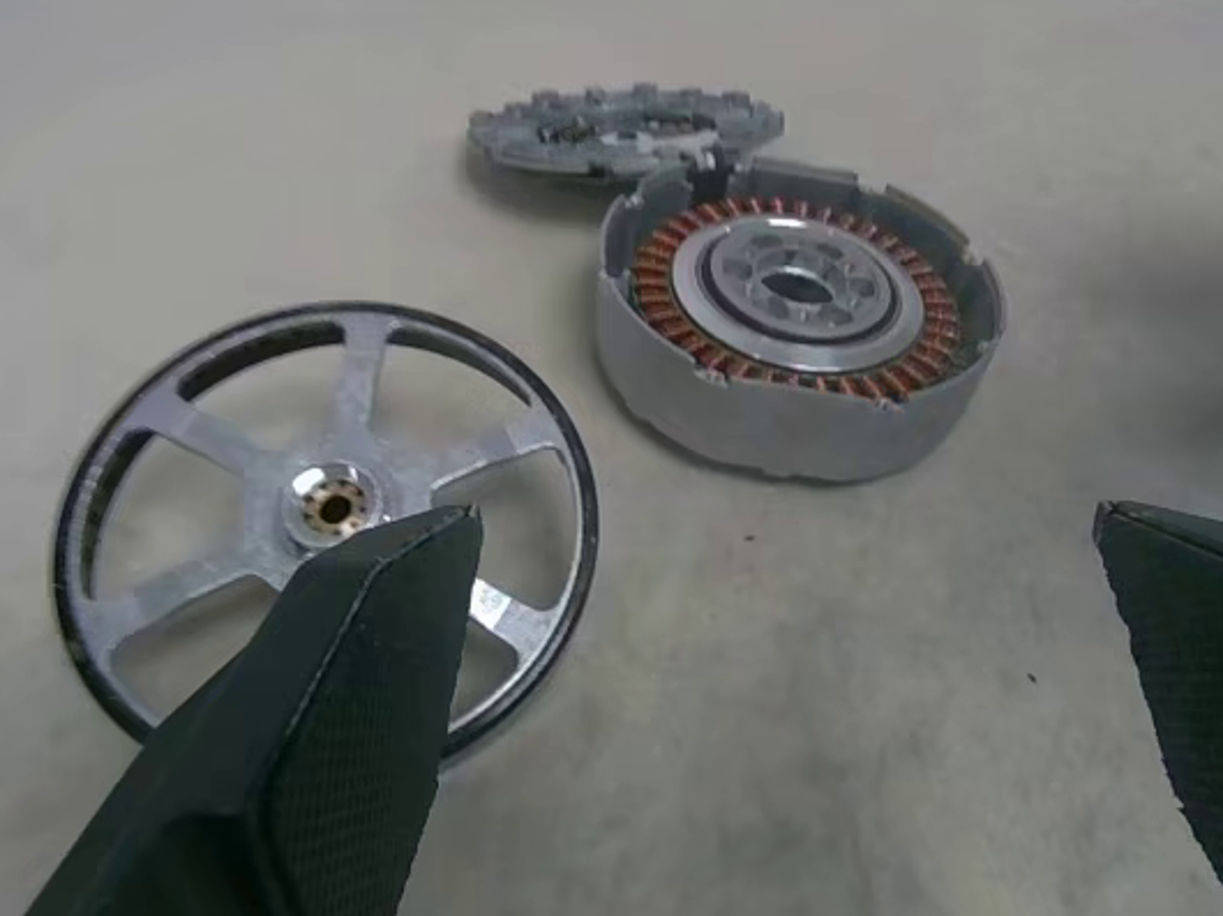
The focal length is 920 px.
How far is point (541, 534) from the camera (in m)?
0.15
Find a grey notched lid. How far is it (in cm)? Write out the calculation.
Location: (628, 132)
Edge pixels: (469, 131), (781, 131)
Span in the image = 781 − 469 = 312 px
Physical span ≈ 7.5 cm
Distance = focal length × physical span ÷ span in the image = 920 × 7.5 ÷ 312 = 22.1 cm
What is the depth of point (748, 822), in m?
0.12
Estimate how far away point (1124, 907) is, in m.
0.12
